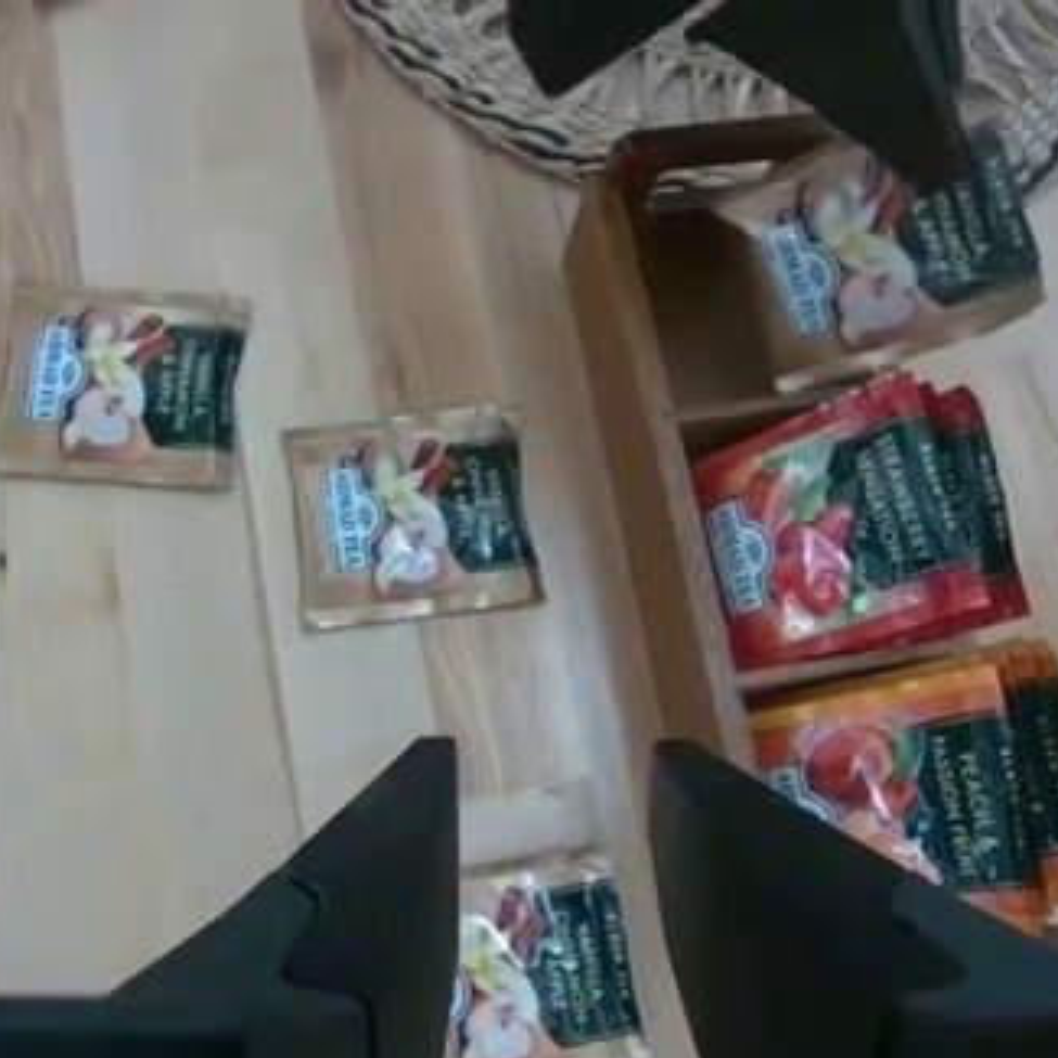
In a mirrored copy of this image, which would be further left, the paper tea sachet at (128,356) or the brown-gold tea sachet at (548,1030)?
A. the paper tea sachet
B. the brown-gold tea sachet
B

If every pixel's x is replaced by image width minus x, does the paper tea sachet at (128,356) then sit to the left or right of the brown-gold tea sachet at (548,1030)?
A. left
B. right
B

